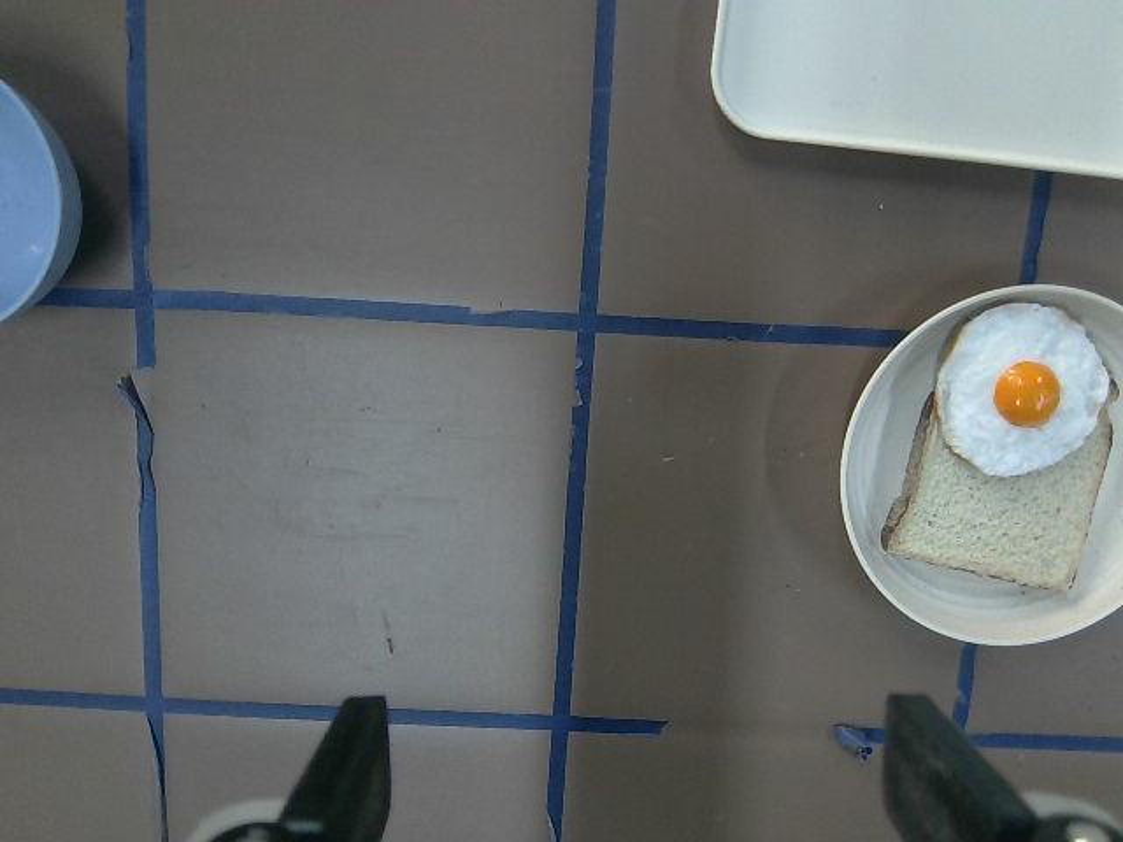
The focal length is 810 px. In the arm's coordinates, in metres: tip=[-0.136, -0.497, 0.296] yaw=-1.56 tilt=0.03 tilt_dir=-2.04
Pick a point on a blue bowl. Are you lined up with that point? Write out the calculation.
Blue bowl: pixel (27, 195)
Going straight down, the gripper lands at: (579, 460)
Offset right in the picture: about -0.283 m
Offset up in the picture: about 0.150 m
Picture right, in the arm's axes = (cos(yaw), sin(yaw)) = (cos(-1.56), sin(-1.56)) = (0.011, -1.000)
Picture up, in the arm's axes = (-sin(yaw), cos(yaw)) = (1.000, 0.011)
Move = offset right * picture right + offset up * picture up = -0.283 * (0.011, -1.000) + 0.150 * (1.000, 0.011) = (0.147, 0.285) m
New position = tip + move = (-0.136, -0.497) + (0.147, 0.285) = (0.011, -0.212) m
Length of the move = sqrt(0.147^2 + 0.285^2) = 0.321 m
Lined up (within 0.02 m)? 0.321 >= 0.02, so no
